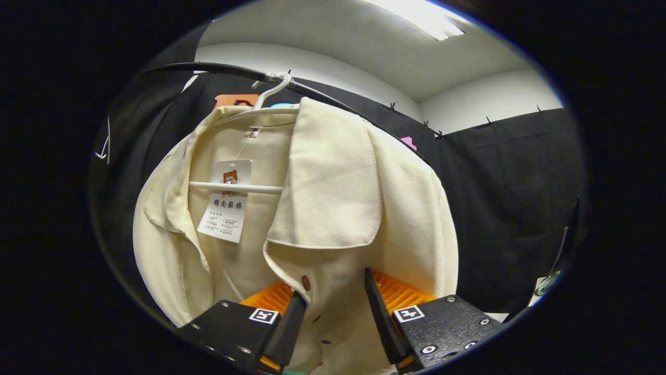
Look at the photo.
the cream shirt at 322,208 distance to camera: 11.2 cm
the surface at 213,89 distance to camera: 59.7 cm
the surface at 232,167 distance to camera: 15.7 cm
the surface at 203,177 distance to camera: 15.6 cm
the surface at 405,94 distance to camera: 187.3 cm
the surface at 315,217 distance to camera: 10.8 cm
